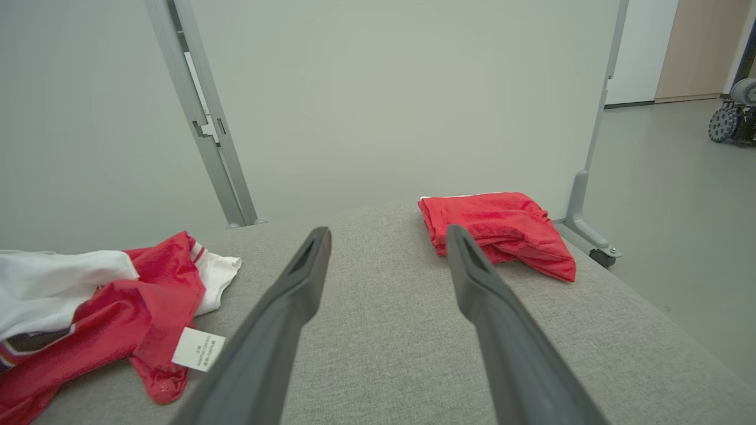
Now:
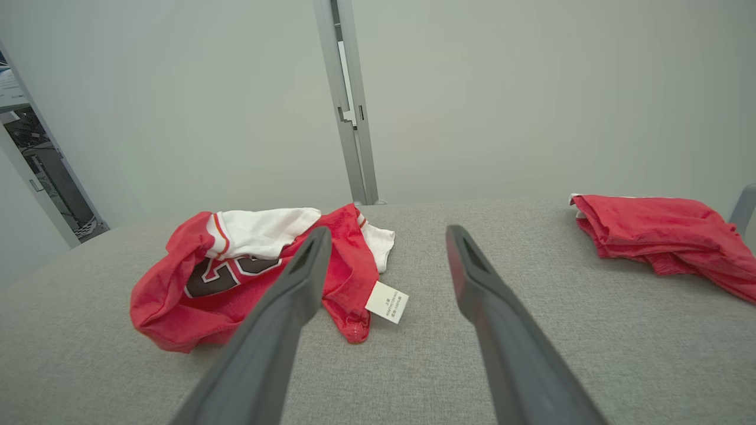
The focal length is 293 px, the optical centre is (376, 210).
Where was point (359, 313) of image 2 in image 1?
[165, 368]
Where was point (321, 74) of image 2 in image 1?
[167, 85]
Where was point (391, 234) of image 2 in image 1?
[234, 261]
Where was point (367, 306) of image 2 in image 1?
[174, 358]
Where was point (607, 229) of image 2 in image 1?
[435, 230]
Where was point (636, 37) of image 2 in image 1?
[472, 52]
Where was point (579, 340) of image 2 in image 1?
[408, 347]
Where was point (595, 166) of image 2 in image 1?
[456, 168]
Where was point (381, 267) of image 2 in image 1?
[213, 303]
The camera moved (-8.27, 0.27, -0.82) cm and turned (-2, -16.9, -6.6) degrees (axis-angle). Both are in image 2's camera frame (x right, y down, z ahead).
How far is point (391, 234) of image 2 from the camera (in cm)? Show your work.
In image 1: (234, 261)
Lens distortion: small
Corrected for the turn = (234, 261) rotated by (2, 16.9, 6.6) degrees = (326, 236)
Shift in x = 326 - 391 = -65 px
Pixels from centre = 326 - 376 = -50 px
Depth = (focal length × move right - pixels from centre × move ahead) / shift = (293 × (-8.27) - (-50) × (-0.82)) / (-65) = (-2423.11 - 41) / (-65) = -2464.11 / (-65) = 37.9 cm
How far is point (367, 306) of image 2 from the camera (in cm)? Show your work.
In image 1: (174, 358)
Lens distortion: small
Corrected for the turn = (174, 358) rotated by (2, 16.9, 6.6) degrees = (272, 310)
Shift in x = 272 - 367 = -95 px
Pixels from centre = 272 - 376 = -104 px
Depth = (focal length × move right - pixels from centre × move ahead) / shift = (293 × (-8.27) - (-104) × (-0.82)) / (-95) = (-2423.11 - 85.28) / (-95) = -2508.39 / (-95) = 26.4 cm
